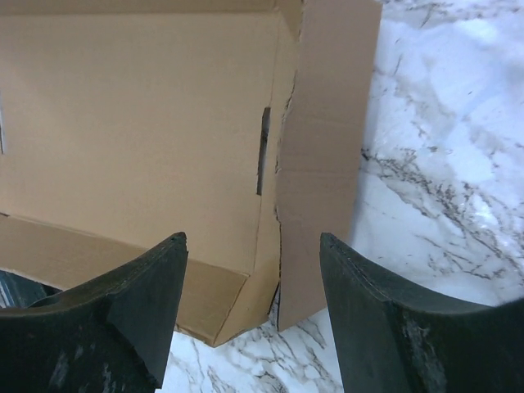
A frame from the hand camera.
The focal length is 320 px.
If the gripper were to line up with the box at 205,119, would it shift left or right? left
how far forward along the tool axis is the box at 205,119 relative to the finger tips around 4.5in
